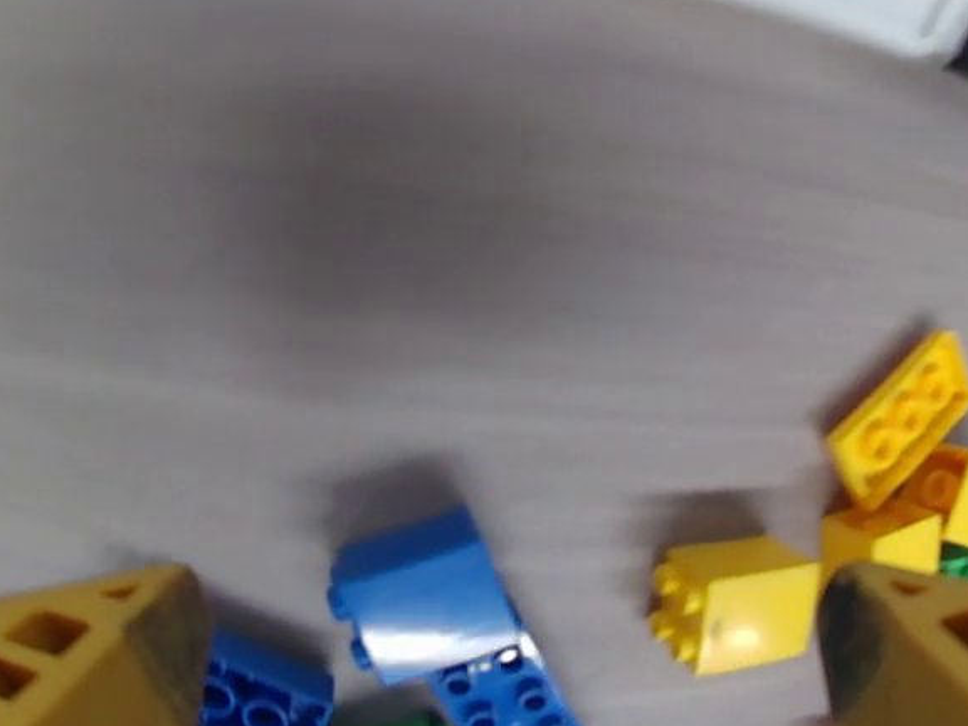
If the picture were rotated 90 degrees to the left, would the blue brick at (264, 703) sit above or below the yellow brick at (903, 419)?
Below
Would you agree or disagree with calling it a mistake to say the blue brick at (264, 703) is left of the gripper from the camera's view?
Disagree
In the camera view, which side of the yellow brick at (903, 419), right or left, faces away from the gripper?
Right
